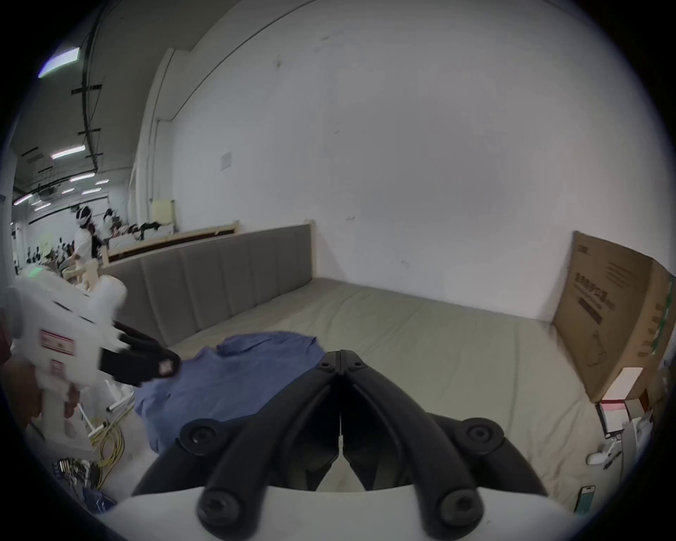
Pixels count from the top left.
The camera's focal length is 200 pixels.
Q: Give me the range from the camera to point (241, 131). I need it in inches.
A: 54.4 in
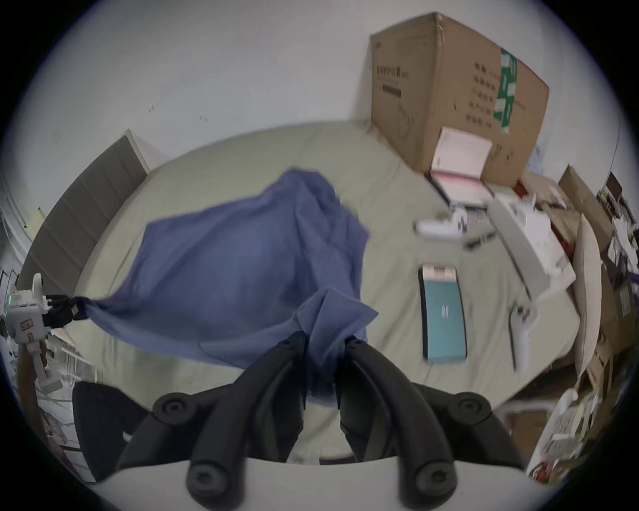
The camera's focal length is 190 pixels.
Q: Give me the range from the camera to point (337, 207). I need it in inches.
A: 15.3 in
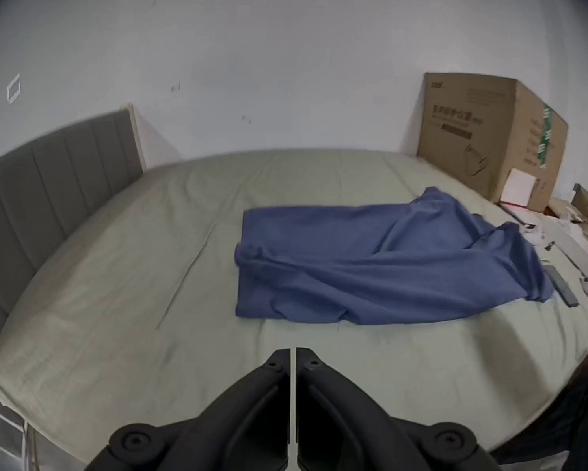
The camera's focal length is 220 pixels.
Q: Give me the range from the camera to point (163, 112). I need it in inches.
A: 35.3 in
